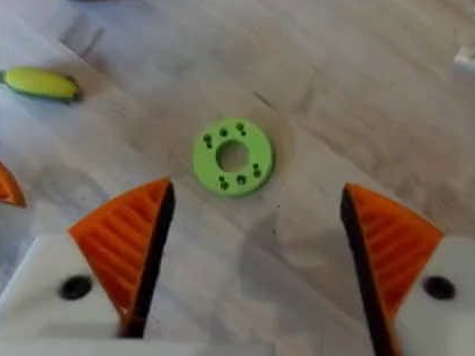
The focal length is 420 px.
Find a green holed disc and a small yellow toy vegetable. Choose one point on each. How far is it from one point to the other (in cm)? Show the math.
Green holed disc: at (233, 158), depth ~ 48.3 cm
Small yellow toy vegetable: at (40, 83), depth ~ 48.6 cm
Gap in the image plane ~ 24.1 cm
Depth gap = 48.6 - 48.3 = 0.3 cm
Straight-line distance = sqrt(gap in the image plane**2 + depth gap**2) = sqrt(24.1**2 + 0.3**2) = 24.1 cm
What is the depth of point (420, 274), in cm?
17.2
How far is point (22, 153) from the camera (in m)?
0.507
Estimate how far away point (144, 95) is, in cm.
50.6
